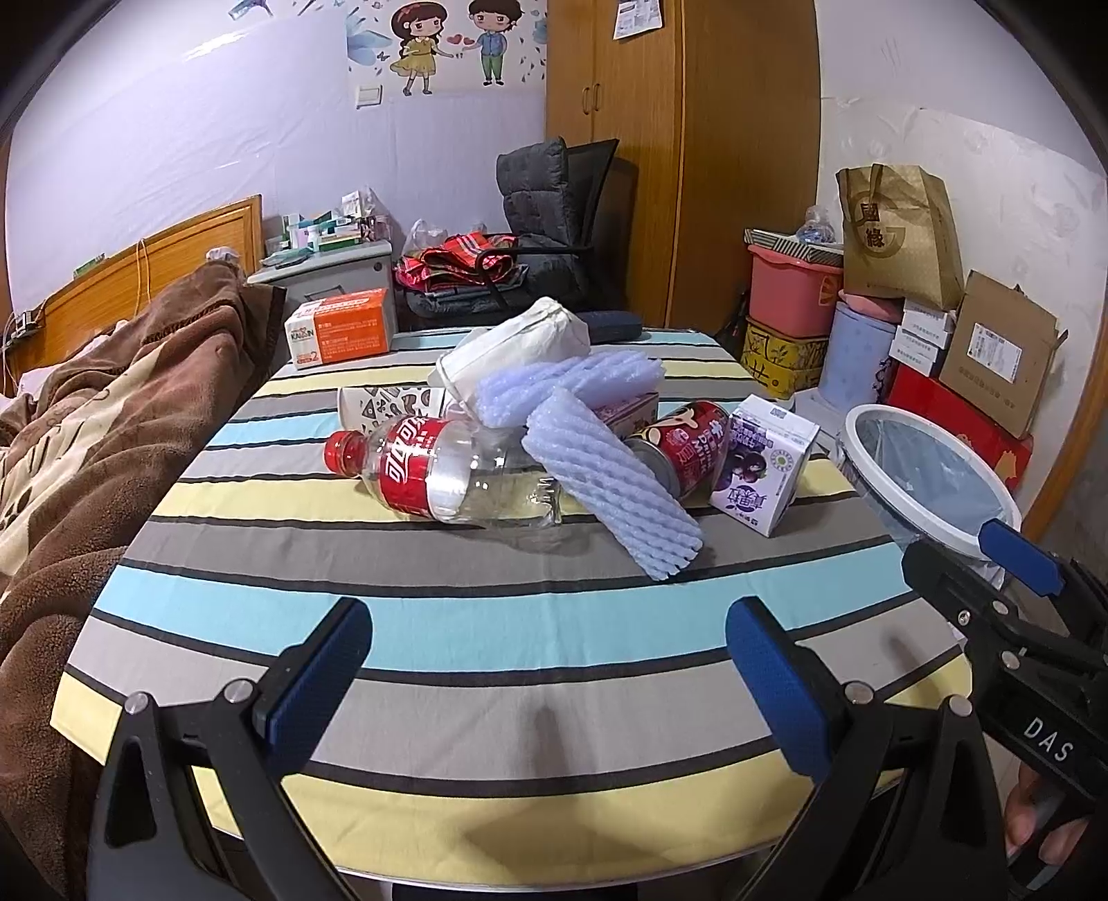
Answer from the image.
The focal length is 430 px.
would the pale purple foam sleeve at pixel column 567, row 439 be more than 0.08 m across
no

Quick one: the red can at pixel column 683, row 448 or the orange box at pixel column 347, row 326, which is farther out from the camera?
the orange box

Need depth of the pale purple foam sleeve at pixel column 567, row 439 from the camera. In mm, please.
182 mm

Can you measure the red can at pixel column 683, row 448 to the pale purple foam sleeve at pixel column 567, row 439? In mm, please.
87 mm

